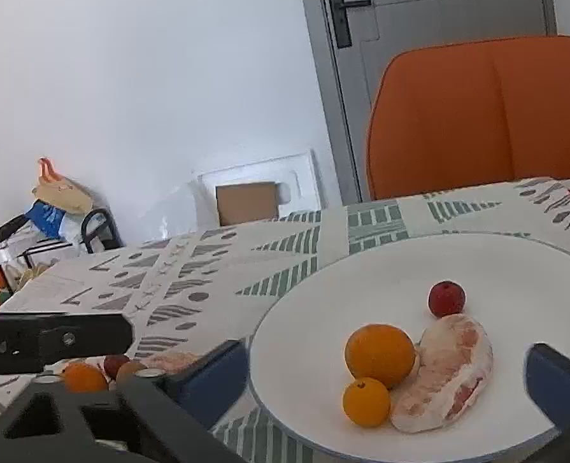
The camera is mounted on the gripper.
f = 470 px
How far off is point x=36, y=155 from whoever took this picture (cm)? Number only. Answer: 192.4
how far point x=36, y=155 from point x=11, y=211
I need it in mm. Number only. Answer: 344
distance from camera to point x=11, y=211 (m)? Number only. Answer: 2.054
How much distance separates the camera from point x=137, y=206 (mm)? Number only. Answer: 1928
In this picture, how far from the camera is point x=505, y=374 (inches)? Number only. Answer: 8.8
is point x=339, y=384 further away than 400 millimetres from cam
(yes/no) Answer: No
